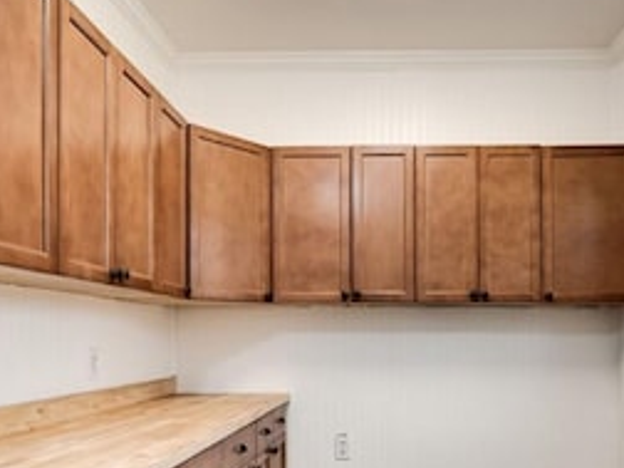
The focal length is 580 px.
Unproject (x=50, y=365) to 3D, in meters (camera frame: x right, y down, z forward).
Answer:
(-0.95, 0.51, 2.25)

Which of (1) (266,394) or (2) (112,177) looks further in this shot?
(1) (266,394)

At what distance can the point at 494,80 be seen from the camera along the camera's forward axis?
10.9 ft

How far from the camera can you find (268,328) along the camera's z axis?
3.26 meters

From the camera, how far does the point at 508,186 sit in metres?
2.94

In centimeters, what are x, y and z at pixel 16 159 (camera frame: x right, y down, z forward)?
(-72, -16, 163)

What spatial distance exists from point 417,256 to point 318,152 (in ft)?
2.43

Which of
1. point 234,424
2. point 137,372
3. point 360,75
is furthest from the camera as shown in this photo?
point 360,75

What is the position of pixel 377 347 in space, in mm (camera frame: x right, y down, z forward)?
(383, 654, 3150)

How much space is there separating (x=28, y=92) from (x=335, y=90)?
6.47ft

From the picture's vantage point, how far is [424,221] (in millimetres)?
2969

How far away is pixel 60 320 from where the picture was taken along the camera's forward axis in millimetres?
2350

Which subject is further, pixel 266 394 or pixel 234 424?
pixel 266 394

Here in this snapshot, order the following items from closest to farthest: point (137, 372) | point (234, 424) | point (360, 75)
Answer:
point (234, 424)
point (137, 372)
point (360, 75)

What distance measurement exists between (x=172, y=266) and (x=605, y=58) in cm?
254

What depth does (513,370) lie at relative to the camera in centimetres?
302

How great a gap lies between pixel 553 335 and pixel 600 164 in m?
0.92

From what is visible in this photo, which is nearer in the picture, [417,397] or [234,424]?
[234,424]

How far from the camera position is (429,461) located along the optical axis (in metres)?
2.98

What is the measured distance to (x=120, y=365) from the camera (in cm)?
274

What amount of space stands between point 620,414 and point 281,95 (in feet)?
8.41

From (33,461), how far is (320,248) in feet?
5.82

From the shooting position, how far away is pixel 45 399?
2.17 meters
